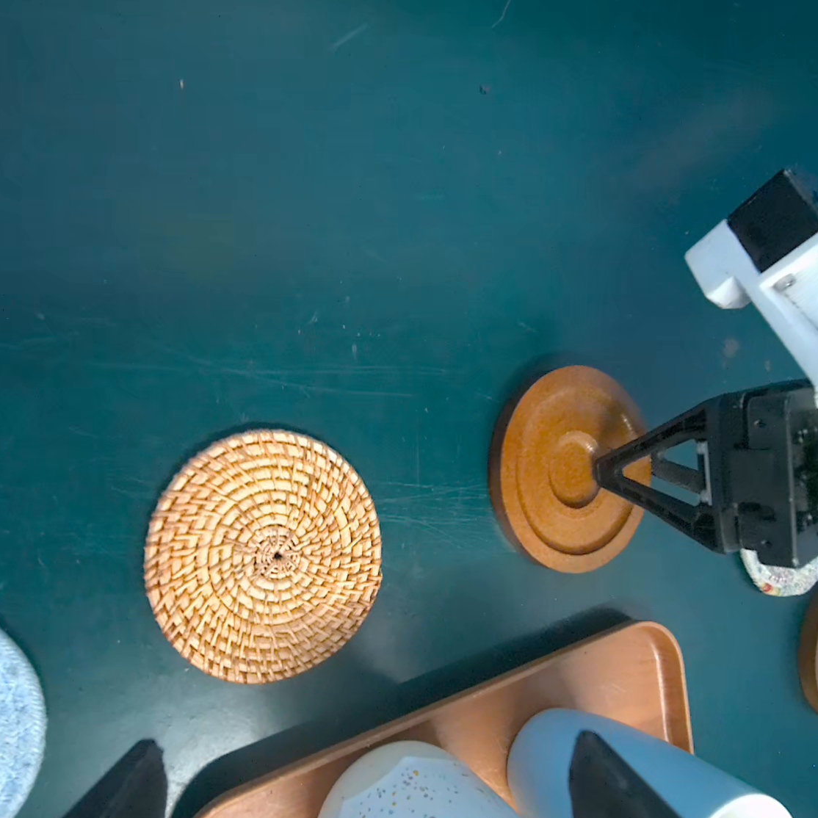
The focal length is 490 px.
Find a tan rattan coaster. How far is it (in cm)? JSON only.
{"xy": [264, 525], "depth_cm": 22.2}
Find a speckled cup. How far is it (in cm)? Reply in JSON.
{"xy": [410, 812], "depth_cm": 19.1}
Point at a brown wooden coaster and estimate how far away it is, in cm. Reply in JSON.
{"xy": [567, 522], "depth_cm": 27.9}
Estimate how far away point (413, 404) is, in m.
0.25
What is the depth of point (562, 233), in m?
0.28
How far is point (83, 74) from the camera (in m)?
0.19
